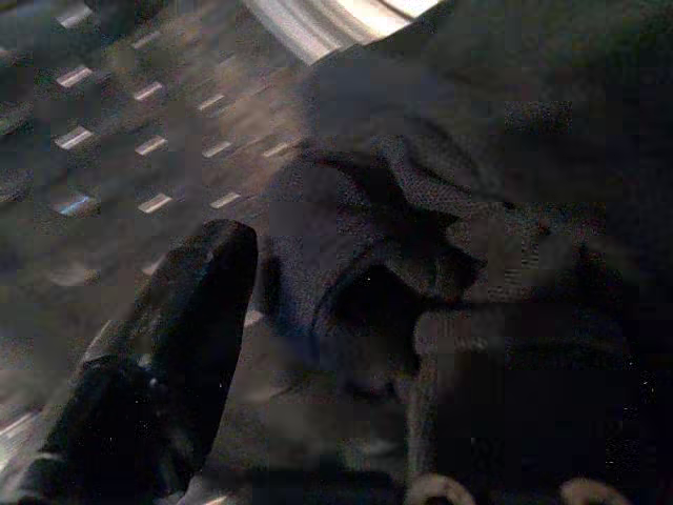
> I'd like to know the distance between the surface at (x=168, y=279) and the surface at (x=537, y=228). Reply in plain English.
Taking depth into account, the surface at (x=168, y=279) and the surface at (x=537, y=228) are 70 millimetres apart.
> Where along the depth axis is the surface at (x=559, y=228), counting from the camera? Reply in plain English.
In camera coordinates, the surface at (x=559, y=228) has a depth of 84 millimetres.
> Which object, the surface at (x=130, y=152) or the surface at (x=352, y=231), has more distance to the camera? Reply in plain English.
Of the surface at (x=130, y=152) and the surface at (x=352, y=231), the one farther from the camera is the surface at (x=130, y=152).
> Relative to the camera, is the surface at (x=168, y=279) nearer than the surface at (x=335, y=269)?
yes
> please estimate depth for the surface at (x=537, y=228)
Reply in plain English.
The estimated depth of the surface at (x=537, y=228) from the camera is 85 millimetres.
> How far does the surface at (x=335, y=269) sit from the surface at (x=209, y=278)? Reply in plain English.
As the crow flies, the surface at (x=209, y=278) to the surface at (x=335, y=269) is 28 millimetres.
